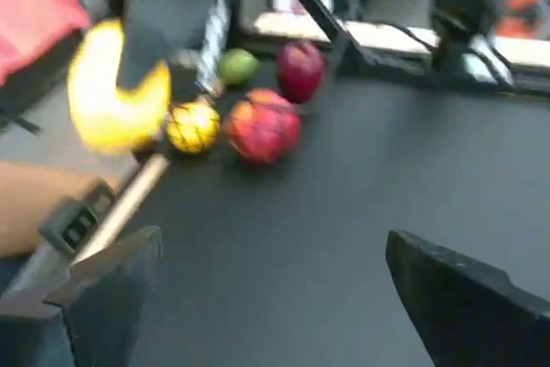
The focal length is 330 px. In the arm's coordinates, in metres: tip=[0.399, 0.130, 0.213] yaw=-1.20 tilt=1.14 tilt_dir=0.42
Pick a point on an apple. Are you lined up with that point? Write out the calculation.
Apple: pixel (264, 126)
Spot straight below the gripper: below the image
Offset right in the image ≈ -0.006 m
Offset up in the image ≈ 0.255 m
Image right, in the arm's axes = (cos(yaw), sin(yaw)) = (cos(-1.20), sin(-1.20)) = (0.362, -0.932)
Image up, in the arm's axes = (-sin(yaw), cos(yaw)) = (0.932, 0.362)
Move = offset right × image right + offset up × image up = -0.006 × (0.362, -0.932) + 0.255 × (0.932, 0.362) = (0.235, 0.098) m
Goal = tip + move = (0.399, 0.130) + (0.235, 0.098) = (0.634, 0.228) m
Length of the move = √(0.235² + 0.098²) = 0.255 m
Lined up (within 0.02 m)? 0.255 ≥ 0.02, so no
